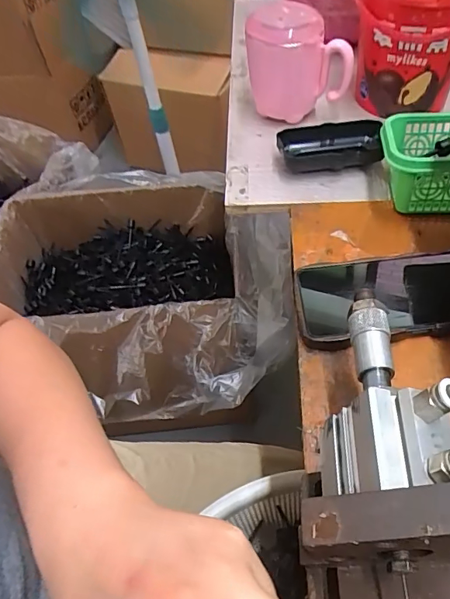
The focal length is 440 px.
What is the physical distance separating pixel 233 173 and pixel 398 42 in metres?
0.206

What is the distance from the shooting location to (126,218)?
97.9 cm

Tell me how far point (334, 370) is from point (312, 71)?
334 millimetres

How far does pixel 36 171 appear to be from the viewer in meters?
1.226

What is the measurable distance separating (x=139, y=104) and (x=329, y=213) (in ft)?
4.216

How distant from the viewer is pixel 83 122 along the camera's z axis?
190.4 cm

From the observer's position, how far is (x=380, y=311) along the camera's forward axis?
0.254m

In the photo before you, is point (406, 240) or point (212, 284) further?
point (212, 284)

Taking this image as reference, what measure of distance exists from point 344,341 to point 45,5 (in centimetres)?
165.4

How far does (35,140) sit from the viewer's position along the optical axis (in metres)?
1.139

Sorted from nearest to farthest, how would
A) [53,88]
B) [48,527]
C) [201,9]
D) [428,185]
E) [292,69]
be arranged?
[48,527] < [428,185] < [292,69] < [201,9] < [53,88]

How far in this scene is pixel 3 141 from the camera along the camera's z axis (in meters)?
1.210

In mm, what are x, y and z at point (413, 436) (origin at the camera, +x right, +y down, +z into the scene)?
(86, 62, 179)

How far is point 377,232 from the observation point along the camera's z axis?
0.402 meters

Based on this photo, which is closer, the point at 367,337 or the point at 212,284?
the point at 367,337

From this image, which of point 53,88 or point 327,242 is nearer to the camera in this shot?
point 327,242

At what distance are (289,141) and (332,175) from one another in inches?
2.29

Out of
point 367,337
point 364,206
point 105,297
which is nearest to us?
point 367,337

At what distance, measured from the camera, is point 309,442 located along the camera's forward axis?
28.0 cm

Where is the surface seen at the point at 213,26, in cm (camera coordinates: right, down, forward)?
(-0.4, -54.0, 102.7)

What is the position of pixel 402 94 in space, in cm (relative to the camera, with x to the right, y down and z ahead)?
(19.6, -21.4, 49.2)

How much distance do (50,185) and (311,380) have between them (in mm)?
849

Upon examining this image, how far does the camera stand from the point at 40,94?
5.634 ft
